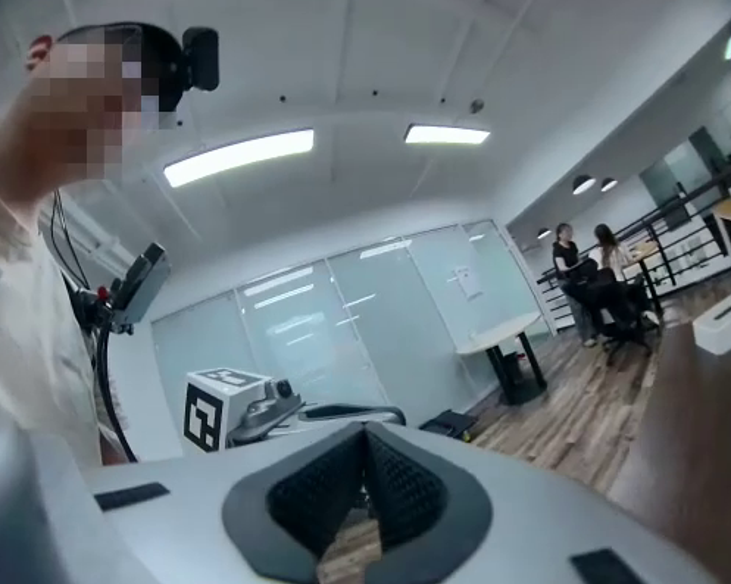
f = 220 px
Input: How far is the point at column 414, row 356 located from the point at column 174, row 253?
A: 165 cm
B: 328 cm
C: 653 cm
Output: B
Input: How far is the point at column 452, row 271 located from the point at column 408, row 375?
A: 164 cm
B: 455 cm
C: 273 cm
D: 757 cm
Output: A
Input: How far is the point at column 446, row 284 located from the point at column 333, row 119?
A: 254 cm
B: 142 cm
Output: A
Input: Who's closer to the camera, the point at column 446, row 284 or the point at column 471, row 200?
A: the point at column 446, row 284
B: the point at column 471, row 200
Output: A
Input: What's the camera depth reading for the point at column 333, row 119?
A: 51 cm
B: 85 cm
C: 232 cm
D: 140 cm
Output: C
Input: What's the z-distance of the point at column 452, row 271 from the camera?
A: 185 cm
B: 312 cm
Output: B
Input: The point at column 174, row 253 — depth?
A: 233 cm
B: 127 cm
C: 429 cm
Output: A
